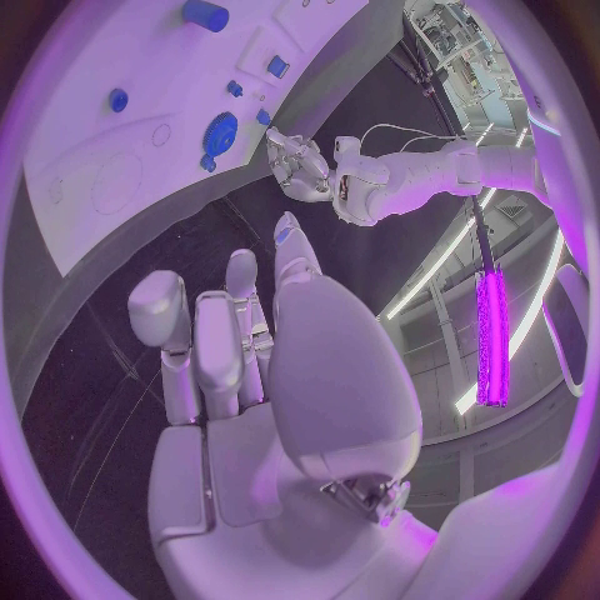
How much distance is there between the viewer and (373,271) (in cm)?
113.5

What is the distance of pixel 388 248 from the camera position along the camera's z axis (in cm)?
107.1

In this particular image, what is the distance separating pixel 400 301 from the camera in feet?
6.710

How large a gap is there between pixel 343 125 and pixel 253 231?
59.2cm

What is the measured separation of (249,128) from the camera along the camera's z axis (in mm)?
245

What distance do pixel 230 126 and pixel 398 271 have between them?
1.289 m

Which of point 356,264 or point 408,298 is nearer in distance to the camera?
point 356,264

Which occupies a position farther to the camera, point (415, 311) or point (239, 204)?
point (415, 311)

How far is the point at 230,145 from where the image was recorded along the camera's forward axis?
0.211 m

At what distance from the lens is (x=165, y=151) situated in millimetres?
134

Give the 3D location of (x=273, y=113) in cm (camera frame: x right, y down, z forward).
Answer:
(-4.3, -30.5, 26.0)

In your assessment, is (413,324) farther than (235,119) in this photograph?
Yes

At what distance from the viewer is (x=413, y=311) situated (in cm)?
271.3

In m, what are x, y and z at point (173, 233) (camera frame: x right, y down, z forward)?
(-0.499, -0.220, 0.566)

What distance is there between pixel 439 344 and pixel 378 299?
6.632 feet

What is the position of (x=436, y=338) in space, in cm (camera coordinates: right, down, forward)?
(232.6, 50.2, 213.5)

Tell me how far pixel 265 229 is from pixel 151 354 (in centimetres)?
73.0

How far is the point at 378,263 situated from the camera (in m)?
1.112

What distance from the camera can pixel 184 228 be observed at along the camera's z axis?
60.1cm

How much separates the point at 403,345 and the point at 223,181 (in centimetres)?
322.8

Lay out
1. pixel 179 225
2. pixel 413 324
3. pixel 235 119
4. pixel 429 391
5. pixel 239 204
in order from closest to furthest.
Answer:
pixel 235 119
pixel 179 225
pixel 239 204
pixel 429 391
pixel 413 324

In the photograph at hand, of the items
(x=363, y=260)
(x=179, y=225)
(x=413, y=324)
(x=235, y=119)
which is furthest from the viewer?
(x=413, y=324)

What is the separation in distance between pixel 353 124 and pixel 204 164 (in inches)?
27.17
